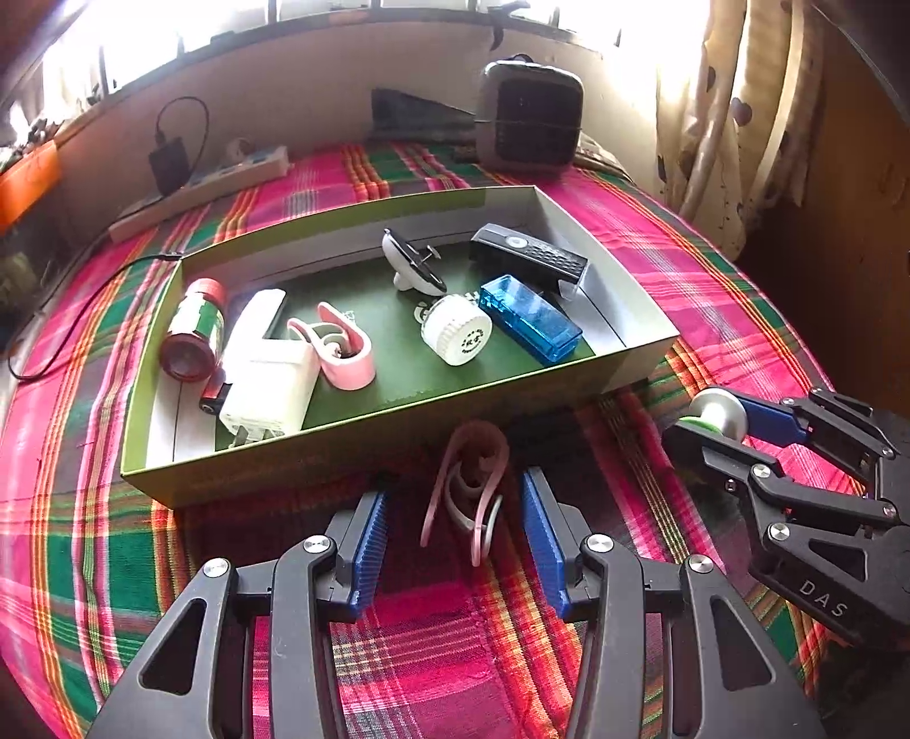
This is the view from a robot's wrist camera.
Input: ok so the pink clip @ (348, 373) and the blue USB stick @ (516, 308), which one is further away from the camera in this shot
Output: the blue USB stick
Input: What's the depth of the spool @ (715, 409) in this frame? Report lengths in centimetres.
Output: 13 centimetres
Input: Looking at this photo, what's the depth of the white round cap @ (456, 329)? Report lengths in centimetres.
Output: 14 centimetres
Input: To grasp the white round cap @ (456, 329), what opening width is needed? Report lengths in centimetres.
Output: 3 centimetres
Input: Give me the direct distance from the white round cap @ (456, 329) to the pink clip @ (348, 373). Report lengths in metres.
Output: 0.05 metres
